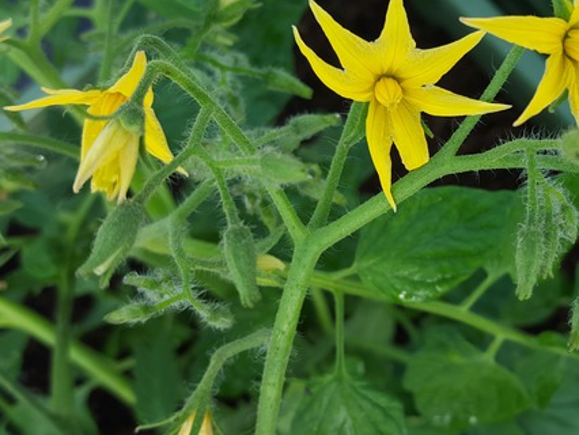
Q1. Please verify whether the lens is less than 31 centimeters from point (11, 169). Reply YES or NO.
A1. YES

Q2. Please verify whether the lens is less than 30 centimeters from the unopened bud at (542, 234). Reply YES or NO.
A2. YES

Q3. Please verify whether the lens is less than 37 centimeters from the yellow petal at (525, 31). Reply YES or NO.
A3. YES

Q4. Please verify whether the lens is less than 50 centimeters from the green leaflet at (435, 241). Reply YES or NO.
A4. YES

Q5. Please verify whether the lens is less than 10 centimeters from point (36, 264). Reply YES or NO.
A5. NO

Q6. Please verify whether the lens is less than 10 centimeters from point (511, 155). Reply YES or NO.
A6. NO

